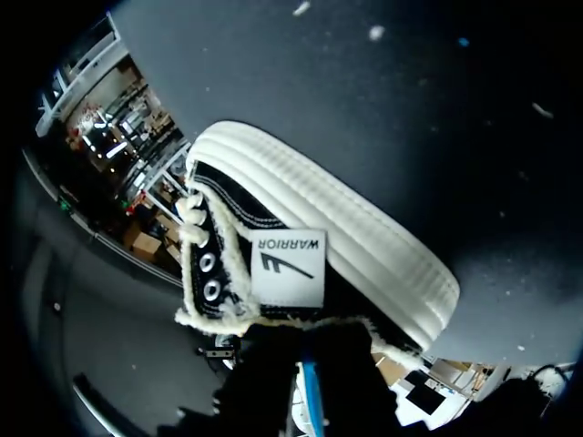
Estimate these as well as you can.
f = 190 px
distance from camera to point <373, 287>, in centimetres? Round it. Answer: The camera is 8cm from point <373, 287>.
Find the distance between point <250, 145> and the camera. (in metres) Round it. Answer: Point <250, 145> sits about 0.10m away.
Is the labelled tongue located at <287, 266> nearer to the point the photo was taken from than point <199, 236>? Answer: Yes.
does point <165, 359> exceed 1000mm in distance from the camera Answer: Yes.
